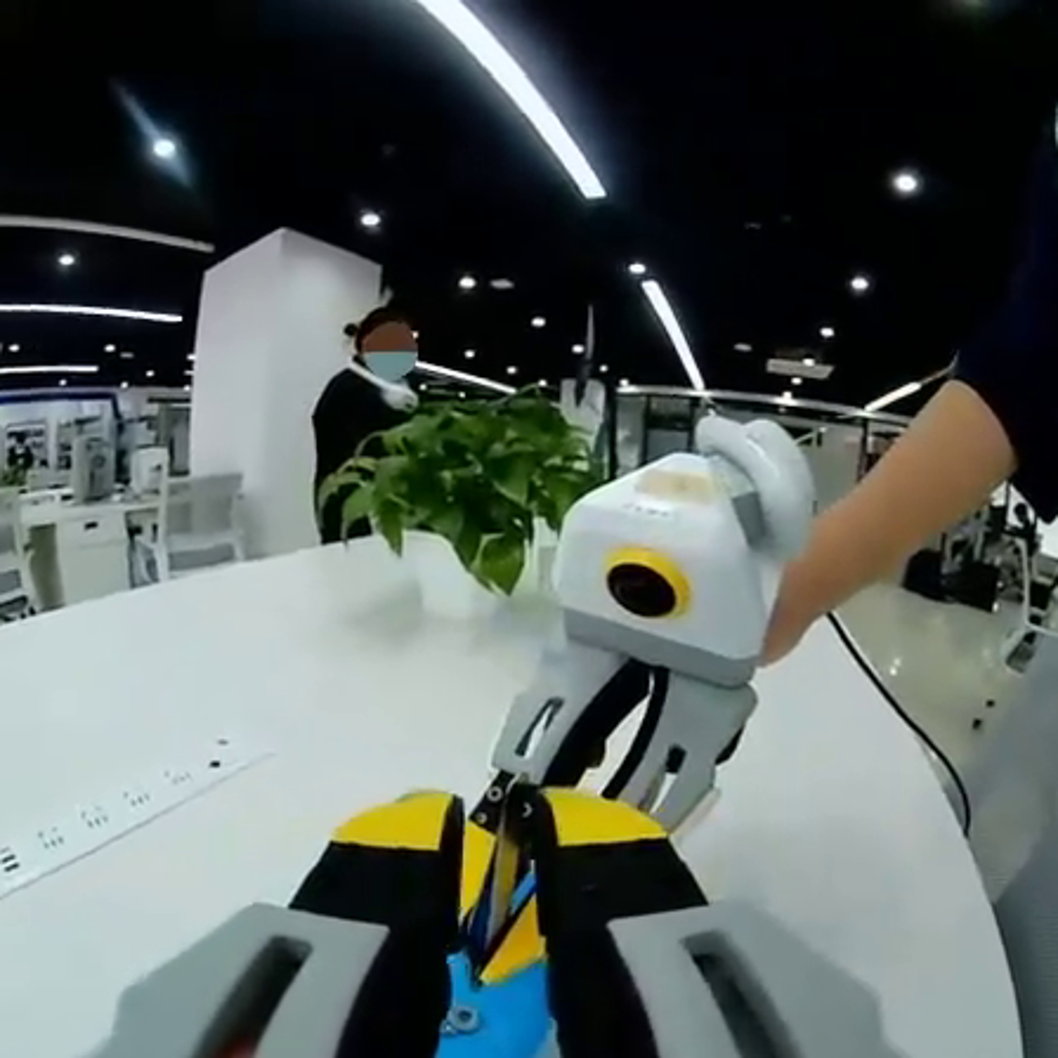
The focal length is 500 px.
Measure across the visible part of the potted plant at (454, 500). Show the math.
Actual size ≈ 30.8 cm
Edge pixels: (401, 554), (551, 404)
Size in pixels = sqrt((551 - 401)^2 + (554 - 404)^2) = 212 px
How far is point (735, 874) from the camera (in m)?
0.244
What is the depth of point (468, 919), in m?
0.126
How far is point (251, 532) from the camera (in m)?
2.867
